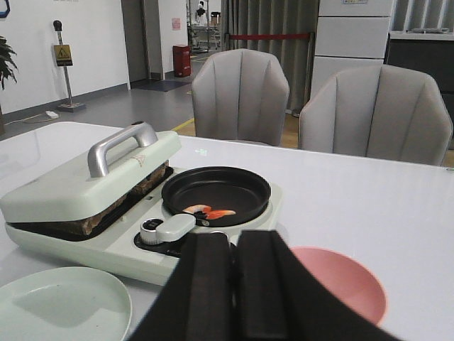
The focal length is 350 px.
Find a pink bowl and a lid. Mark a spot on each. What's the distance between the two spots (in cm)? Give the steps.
Pink bowl: at (349, 280), depth ≈ 38.5 cm
Lid: at (65, 195), depth ≈ 41.9 cm
Difference in the image plane ≈ 33.8 cm
Depth difference = 41.9 − 38.5 = 3.4 cm
Total distance = √(difference in the image plane² + depth difference²) = √(33.8² + 3.4²) = 34.0 cm
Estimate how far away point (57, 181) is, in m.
0.474
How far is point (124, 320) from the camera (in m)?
0.388
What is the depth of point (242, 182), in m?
0.582
